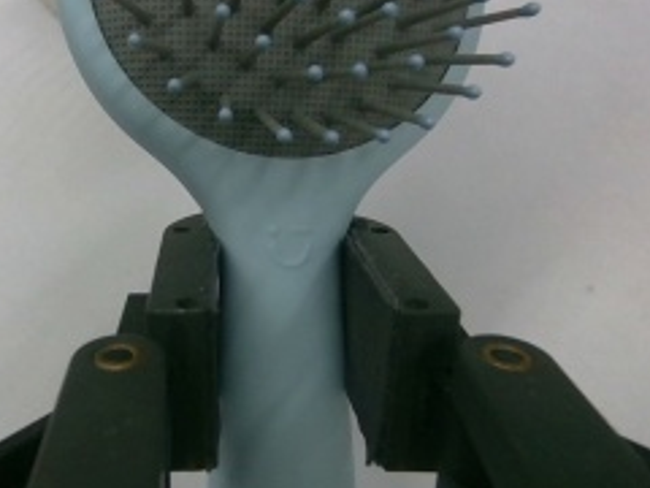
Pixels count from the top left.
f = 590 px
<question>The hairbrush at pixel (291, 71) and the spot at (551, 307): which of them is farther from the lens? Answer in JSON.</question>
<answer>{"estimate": "spot at (551, 307)"}</answer>
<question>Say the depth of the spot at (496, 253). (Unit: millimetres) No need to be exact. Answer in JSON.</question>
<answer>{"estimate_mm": 192}</answer>
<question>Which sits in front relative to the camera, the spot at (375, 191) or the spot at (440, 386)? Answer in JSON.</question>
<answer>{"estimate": "spot at (440, 386)"}</answer>
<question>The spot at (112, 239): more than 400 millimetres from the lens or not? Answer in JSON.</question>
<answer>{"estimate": false}</answer>
